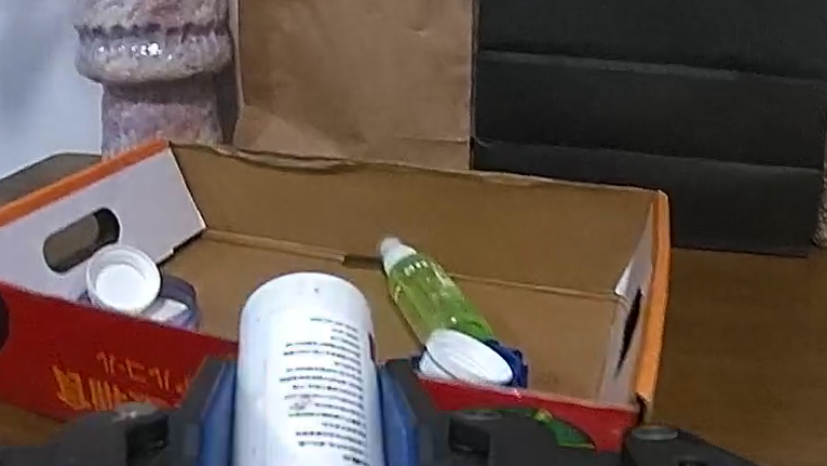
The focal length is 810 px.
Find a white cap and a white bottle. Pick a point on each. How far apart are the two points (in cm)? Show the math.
White cap: at (122, 277), depth ≈ 44.5 cm
White bottle: at (308, 443), depth ≈ 11.3 cm
Offset across the image ≈ 10.6 cm
Depth offset = 44.5 - 11.3 = 33.2 cm
Distance = √(offset across the image² + depth offset²) = √(10.6² + 33.2²) = 34.9 cm
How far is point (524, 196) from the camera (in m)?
0.455
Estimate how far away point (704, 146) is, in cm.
50.4
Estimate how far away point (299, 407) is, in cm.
12.1
